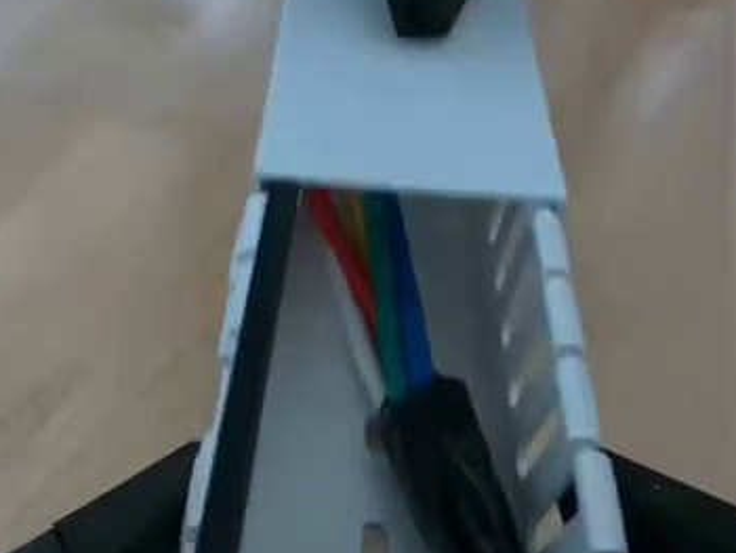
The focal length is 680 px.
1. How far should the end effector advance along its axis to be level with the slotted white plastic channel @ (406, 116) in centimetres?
The remaining forward travel before the fingers are even with the slotted white plastic channel @ (406, 116) is 1.5 cm.
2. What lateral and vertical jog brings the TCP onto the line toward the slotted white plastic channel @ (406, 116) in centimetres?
Depth aside, aligning with the slotted white plastic channel @ (406, 116) needs a move of 0.1 cm right and 5.4 cm up.
